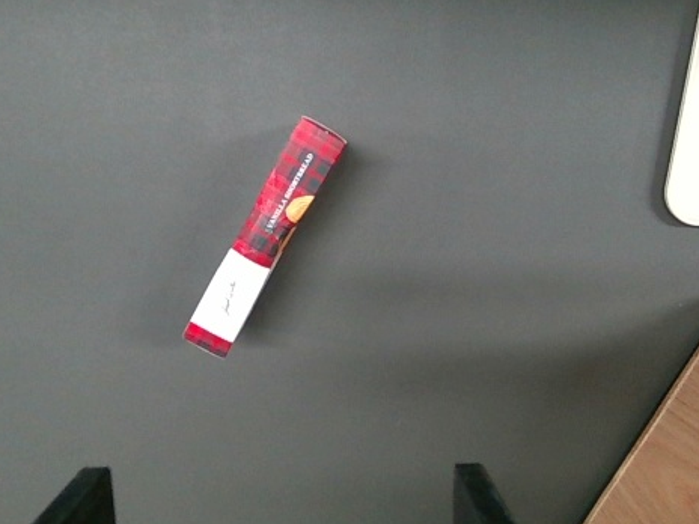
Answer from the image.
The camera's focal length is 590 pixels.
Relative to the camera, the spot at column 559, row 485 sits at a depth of 63.1 centimetres.
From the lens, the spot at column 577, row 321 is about 58.5 centimetres away.
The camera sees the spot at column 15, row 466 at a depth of 58.7 centimetres.
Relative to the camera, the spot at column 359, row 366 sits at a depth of 58.3 centimetres.
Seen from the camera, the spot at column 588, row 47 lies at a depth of 52.8 centimetres.
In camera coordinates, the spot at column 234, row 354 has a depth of 58.6 centimetres.
